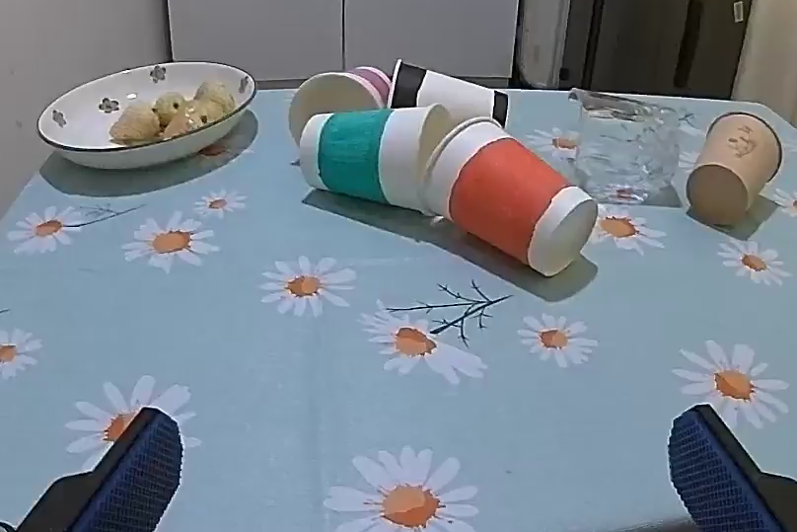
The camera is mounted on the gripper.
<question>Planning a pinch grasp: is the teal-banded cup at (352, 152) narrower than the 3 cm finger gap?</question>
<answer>Nope.</answer>
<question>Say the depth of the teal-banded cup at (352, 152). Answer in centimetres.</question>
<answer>Approximately 39.1 cm.</answer>
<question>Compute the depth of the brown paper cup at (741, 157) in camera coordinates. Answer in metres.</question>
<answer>Approximately 0.409 m.</answer>
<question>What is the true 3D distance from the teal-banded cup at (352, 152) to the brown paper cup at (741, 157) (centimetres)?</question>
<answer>Approximately 28.2 cm.</answer>
